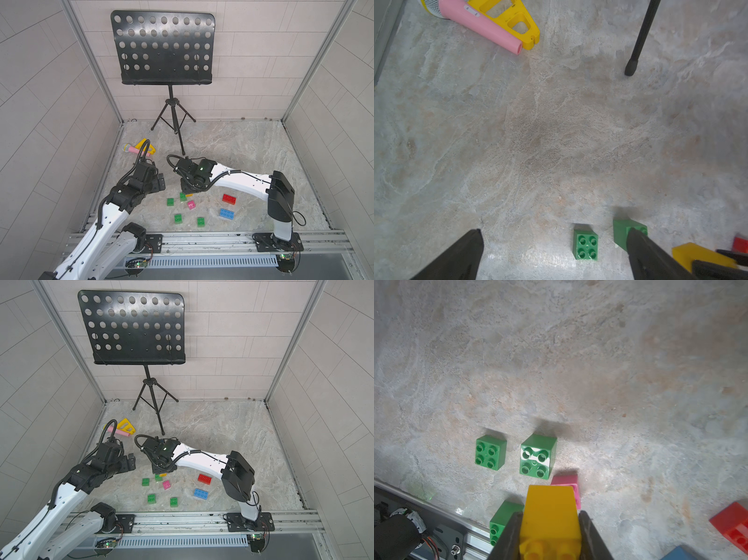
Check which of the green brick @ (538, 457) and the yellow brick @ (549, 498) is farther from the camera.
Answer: green brick
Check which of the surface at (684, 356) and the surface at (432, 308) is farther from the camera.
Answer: surface at (432, 308)
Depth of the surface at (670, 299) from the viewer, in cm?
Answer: 15.4
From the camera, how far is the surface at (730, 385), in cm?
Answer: 15.9
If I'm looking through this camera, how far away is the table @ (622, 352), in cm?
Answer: 16.7
